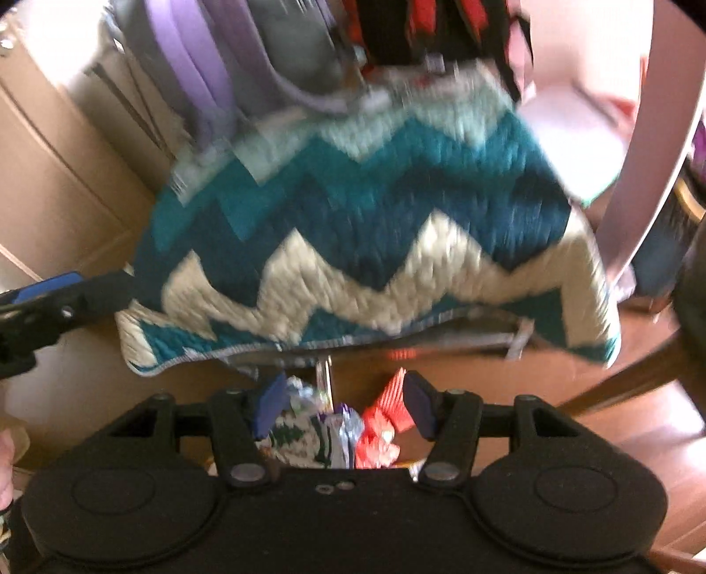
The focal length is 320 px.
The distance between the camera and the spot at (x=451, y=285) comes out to 33.8 cm.
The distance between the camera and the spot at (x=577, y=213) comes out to 27.1 cm.
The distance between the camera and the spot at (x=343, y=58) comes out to 42.3 cm.
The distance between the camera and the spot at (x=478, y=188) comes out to 31.5 cm.
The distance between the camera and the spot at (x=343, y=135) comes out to 42.1 cm.
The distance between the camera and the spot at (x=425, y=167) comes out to 34.9 cm.
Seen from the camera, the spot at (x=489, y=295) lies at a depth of 37.0 cm.
